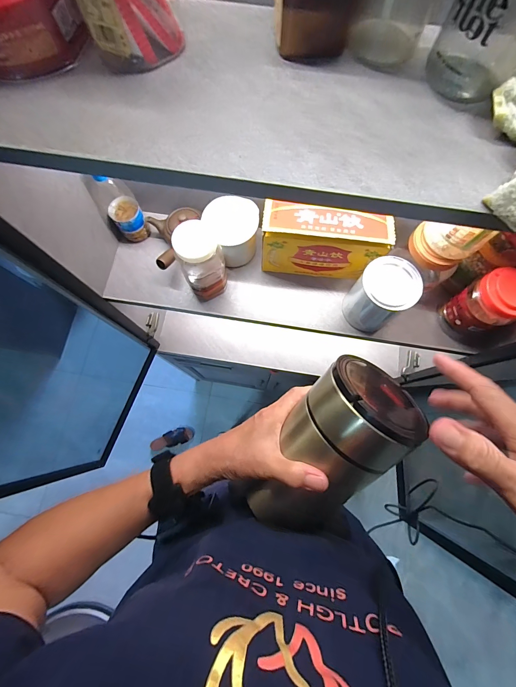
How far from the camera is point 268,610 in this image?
19.6 cm

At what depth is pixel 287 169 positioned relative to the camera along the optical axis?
26.2 cm

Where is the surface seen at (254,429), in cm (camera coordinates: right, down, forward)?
(-0.4, 9.1, 31.5)

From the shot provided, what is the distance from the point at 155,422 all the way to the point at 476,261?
1.604m

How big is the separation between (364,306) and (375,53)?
0.368 m

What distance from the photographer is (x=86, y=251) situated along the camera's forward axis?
0.557m

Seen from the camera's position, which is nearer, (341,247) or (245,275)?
(341,247)

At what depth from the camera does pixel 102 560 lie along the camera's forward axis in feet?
0.983

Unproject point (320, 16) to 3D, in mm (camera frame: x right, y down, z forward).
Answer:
(57, -297, 270)

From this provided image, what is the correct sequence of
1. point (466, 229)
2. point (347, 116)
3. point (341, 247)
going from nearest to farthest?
point (347, 116) < point (466, 229) < point (341, 247)

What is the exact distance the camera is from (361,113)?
0.900 ft

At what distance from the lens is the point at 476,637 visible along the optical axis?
58.2 centimetres

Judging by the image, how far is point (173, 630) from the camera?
0.543ft

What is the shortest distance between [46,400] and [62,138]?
6.035 feet

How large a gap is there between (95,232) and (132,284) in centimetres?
11.9

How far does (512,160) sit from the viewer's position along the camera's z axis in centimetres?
26.3

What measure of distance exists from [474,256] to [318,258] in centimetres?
27.8

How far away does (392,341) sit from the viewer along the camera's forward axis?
60.9 centimetres

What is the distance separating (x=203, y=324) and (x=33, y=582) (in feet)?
2.534

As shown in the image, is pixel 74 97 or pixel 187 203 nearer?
pixel 74 97

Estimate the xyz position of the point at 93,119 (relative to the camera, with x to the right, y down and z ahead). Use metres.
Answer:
(-0.154, -0.209, 0.277)

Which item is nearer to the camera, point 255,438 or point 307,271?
point 255,438

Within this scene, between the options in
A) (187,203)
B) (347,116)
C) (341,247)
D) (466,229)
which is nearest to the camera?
(347,116)
